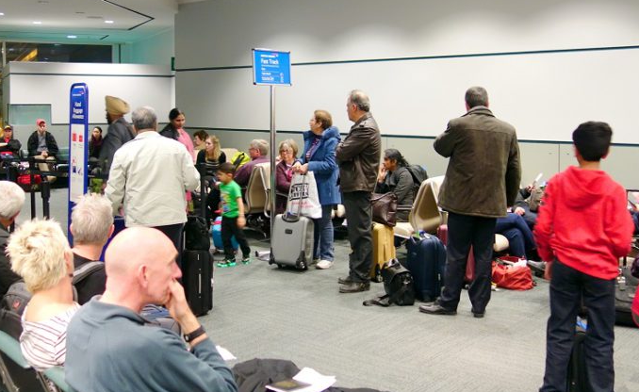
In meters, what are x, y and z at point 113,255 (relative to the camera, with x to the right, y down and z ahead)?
(-0.63, 0.18, 2.17)

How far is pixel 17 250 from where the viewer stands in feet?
8.79

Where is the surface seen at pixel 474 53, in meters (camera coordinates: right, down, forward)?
(2.00, -1.84, 9.14)

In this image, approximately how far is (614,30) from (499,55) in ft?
4.62

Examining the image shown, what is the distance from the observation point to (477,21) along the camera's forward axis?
9.07m

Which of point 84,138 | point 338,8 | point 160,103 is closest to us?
point 84,138

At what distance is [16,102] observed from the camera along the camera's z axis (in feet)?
51.0

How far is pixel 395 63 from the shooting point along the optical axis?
9.95 metres

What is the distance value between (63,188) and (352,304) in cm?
1032

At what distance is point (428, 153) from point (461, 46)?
1469 mm

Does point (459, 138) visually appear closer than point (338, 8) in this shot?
Yes

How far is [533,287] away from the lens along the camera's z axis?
6.58m

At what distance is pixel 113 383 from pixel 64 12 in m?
13.8

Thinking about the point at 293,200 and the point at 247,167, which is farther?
the point at 247,167

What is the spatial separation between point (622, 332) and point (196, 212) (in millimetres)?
4745

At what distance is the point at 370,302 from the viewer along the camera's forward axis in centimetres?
590

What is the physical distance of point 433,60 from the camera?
954 centimetres

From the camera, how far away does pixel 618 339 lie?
5106 millimetres

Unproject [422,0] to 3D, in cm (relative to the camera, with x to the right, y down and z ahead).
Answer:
(140, -266, 957)

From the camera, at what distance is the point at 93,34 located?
18.6 metres

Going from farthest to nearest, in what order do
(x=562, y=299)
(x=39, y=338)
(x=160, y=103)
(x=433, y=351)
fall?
1. (x=160, y=103)
2. (x=433, y=351)
3. (x=562, y=299)
4. (x=39, y=338)

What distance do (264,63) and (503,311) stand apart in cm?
385

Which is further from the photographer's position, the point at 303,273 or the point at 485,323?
the point at 303,273
